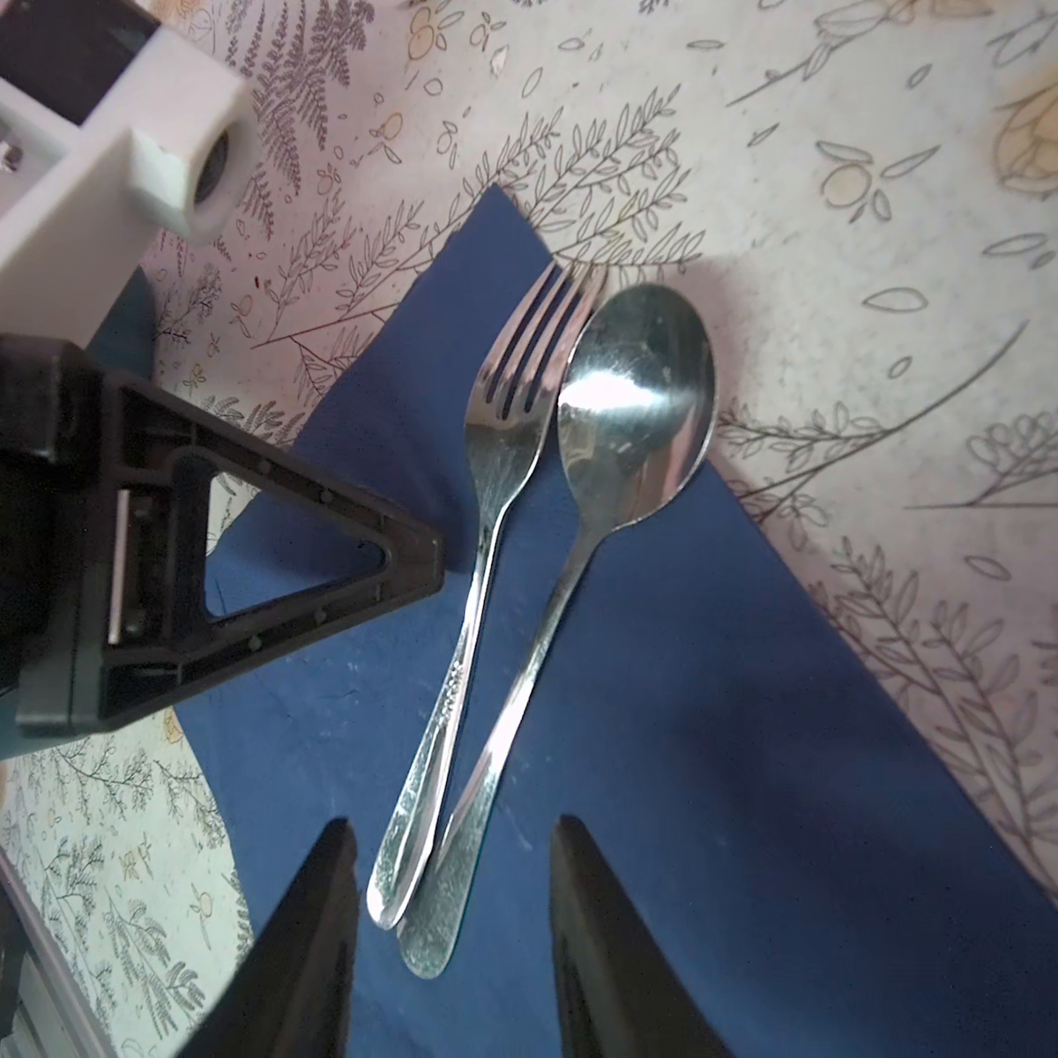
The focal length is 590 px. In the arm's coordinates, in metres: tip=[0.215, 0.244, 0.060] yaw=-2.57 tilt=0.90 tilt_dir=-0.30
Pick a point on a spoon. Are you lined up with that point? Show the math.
Spoon: at (635, 406)
Going straight down, the gripper lands at: (581, 791)
Offset right in the picture ≈ 0.022 m
Offset up in the picture ≈ 0.074 m
Picture right, in the arm's axes = (cos(yaw), sin(yaw)) = (cos(-2.57), sin(-2.57)) = (-0.841, -0.541)
Picture up, in the arm's axes = (-sin(yaw), cos(yaw)) = (0.541, -0.841)
Move = offset right × picture right + offset up × picture up = 0.022 × (-0.841, -0.541) + 0.074 × (0.541, -0.841) = (0.022, -0.074) m
Target = tip + move = (0.215, 0.244) + (0.022, -0.074) = (0.237, 0.170) m
Distance to move = √(0.022² + (-0.074)²) = 0.077 m
Lined up (within 0.02 m)? 0.077 ≥ 0.02, so no
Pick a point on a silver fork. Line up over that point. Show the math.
Silver fork: at (505, 428)
Going straight down, the gripper lands at: (581, 791)
Offset right in the picture ≈ -0.012 m
Offset up in the picture ≈ 0.078 m
Picture right, in the arm's axes = (cos(yaw), sin(yaw)) = (cos(-2.57), sin(-2.57)) = (-0.841, -0.541)
Picture up, in the arm's axes = (-sin(yaw), cos(yaw)) = (0.541, -0.841)
Move = offset right × picture right + offset up × picture up = -0.012 × (-0.841, -0.541) + 0.078 × (0.541, -0.841) = (0.052, -0.059) m
Target = tip + move = (0.215, 0.244) + (0.052, -0.059) = (0.267, 0.185) m
Distance to move = √(0.052² + (-0.059)²) = 0.079 m
Already lined up (within 0.02 m)? 0.079 ≥ 0.02, so no
